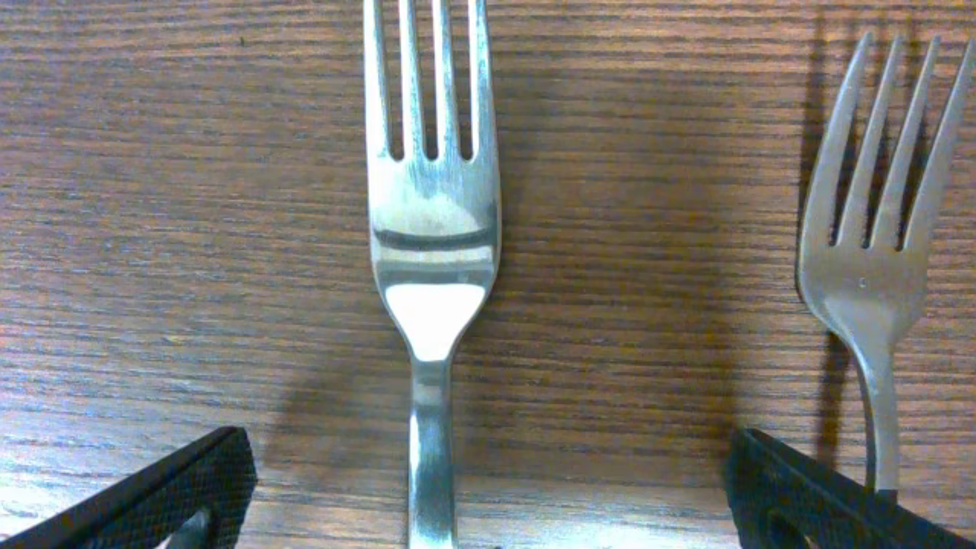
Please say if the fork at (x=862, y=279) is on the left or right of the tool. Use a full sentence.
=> Relative to the gripper, the fork at (x=862, y=279) is on the right.
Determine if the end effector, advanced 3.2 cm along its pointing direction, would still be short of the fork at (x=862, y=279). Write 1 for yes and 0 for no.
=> 0
